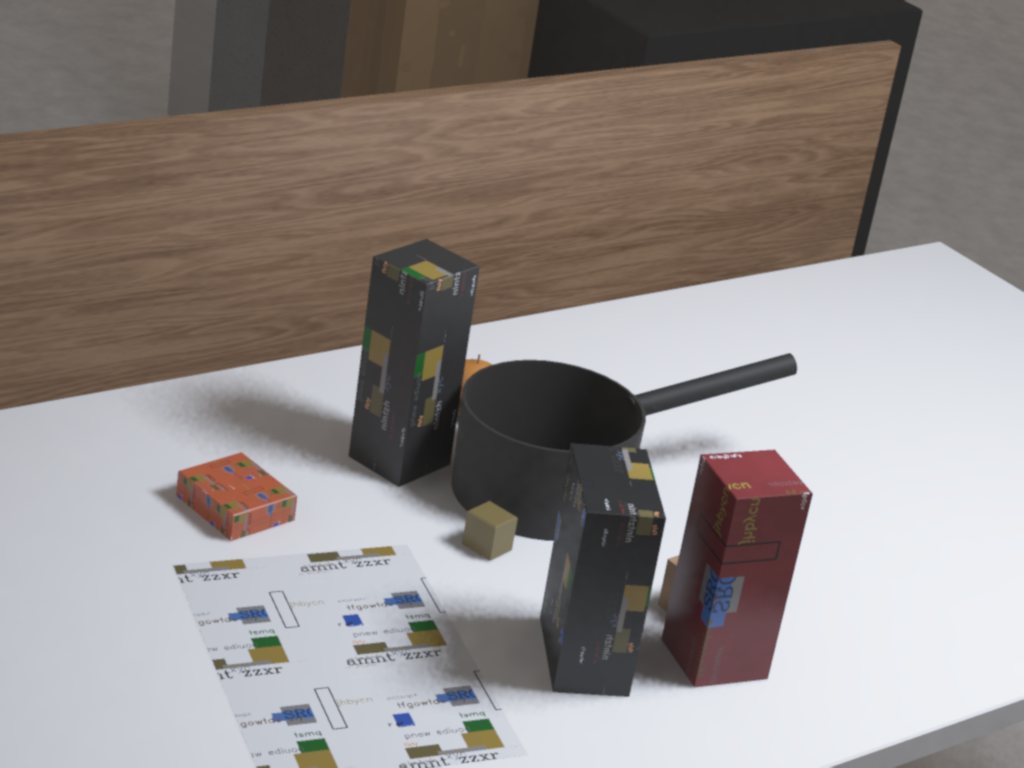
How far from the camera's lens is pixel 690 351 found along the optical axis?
2321 mm

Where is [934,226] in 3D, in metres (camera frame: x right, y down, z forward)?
(1.016, -0.379, 5.208)

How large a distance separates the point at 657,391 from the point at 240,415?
398 mm

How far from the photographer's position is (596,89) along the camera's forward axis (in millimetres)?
2447

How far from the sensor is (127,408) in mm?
2047

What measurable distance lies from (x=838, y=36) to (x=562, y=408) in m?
1.775

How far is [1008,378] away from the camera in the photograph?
7.785 ft

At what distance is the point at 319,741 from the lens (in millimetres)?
1650

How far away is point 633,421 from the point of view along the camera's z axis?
200.9 centimetres

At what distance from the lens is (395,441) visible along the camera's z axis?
197.6 centimetres

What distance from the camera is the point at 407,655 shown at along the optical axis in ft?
5.785

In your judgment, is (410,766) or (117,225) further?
(117,225)

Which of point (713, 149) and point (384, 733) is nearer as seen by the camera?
point (384, 733)

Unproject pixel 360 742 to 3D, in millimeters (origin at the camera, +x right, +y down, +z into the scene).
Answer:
(-116, 274, 1656)

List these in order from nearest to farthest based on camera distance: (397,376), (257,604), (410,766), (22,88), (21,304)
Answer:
(410,766)
(257,604)
(397,376)
(21,304)
(22,88)

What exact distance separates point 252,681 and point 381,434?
350mm

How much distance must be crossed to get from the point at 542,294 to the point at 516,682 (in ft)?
2.860
